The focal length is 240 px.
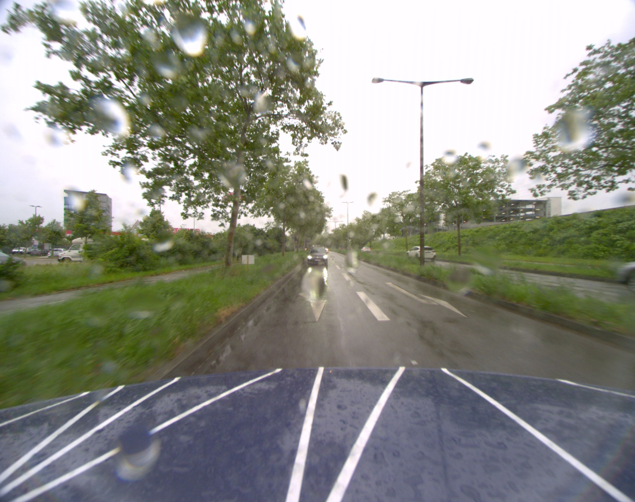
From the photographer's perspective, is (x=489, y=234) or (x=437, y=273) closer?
(x=437, y=273)

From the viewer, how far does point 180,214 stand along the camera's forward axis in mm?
12158

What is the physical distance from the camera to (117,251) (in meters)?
13.9

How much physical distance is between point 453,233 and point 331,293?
59.0 metres

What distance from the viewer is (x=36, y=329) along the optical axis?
11.5ft

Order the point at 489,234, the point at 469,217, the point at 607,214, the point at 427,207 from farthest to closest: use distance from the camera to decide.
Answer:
1. the point at 489,234
2. the point at 607,214
3. the point at 427,207
4. the point at 469,217

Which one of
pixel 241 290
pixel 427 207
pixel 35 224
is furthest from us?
pixel 35 224

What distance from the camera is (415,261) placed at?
15192 millimetres

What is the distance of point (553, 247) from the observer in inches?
1068

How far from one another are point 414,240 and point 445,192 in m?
57.9

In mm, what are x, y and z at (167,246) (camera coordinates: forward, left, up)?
(18272, 11283, 367)

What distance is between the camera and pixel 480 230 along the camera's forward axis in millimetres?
47597

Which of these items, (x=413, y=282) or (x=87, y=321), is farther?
(x=413, y=282)

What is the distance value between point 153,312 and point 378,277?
10084mm

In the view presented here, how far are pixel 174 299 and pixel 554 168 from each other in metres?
19.8

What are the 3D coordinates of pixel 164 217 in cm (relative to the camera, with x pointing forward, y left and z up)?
(2761, 1739, 377)

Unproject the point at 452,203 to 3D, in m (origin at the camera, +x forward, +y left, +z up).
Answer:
(25.30, -14.51, 5.03)

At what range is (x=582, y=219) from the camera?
28.8 meters

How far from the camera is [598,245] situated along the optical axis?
21.8 m

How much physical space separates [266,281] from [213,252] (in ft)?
56.6

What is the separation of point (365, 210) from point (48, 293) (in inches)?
2683

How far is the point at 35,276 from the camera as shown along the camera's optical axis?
32.5ft

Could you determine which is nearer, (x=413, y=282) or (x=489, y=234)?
(x=413, y=282)
